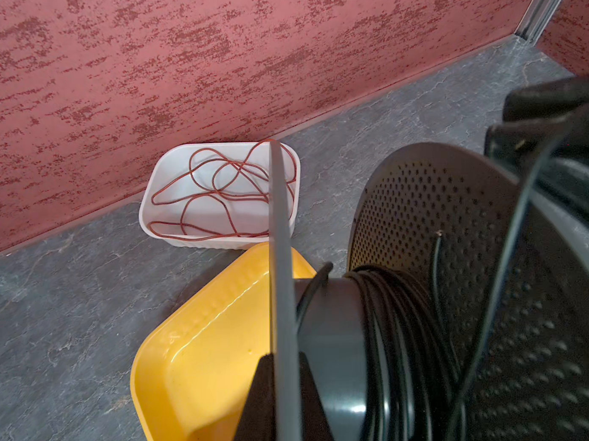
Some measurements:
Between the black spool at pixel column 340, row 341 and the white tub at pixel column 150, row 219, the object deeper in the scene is the white tub.
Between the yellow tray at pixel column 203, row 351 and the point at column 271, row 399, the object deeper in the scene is the yellow tray at pixel column 203, row 351.
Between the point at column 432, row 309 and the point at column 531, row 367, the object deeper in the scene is the point at column 432, row 309.
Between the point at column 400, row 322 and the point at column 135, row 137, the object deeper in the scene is the point at column 135, row 137.
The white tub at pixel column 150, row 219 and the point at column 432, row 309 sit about 42.8 cm from each other.
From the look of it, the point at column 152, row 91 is 40.4 cm from the camera.
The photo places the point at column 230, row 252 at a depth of 45.6 cm.
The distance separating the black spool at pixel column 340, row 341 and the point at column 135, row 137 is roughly 47.4 cm.
